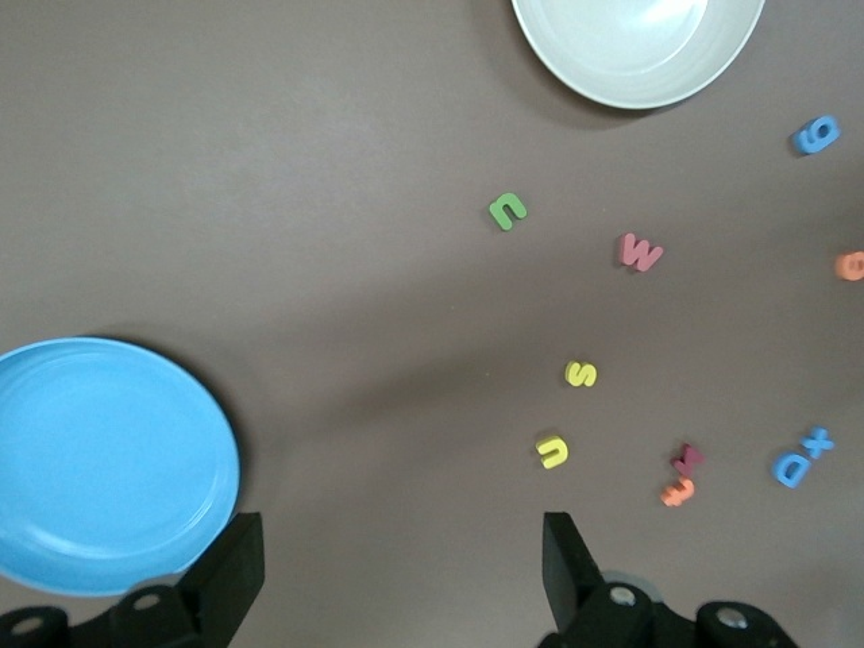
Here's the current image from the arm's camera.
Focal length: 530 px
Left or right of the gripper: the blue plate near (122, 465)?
left
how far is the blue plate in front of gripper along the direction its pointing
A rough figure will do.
219 millimetres
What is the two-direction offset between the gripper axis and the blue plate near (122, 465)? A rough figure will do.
225 millimetres left, 58 millimetres down
